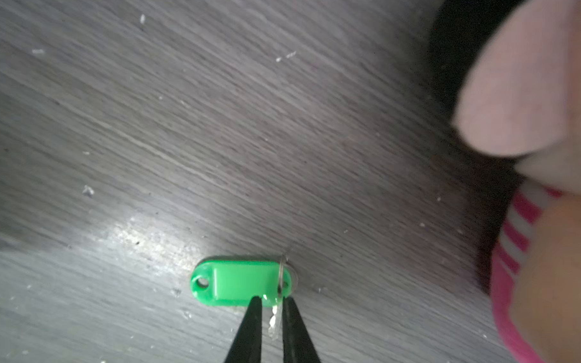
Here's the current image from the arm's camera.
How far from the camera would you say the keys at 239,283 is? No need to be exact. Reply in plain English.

I'd estimate 101 millimeters.

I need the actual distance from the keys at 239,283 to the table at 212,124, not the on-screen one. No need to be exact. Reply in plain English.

The distance is about 71 millimeters.

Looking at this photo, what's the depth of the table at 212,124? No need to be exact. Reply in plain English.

I'd say 92 millimeters.

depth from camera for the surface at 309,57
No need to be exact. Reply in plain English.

Around 94 millimeters.

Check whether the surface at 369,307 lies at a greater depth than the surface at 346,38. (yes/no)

yes

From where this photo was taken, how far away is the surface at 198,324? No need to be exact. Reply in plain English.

104 millimeters or so.

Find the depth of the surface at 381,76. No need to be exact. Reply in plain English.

It's 100 millimeters away.

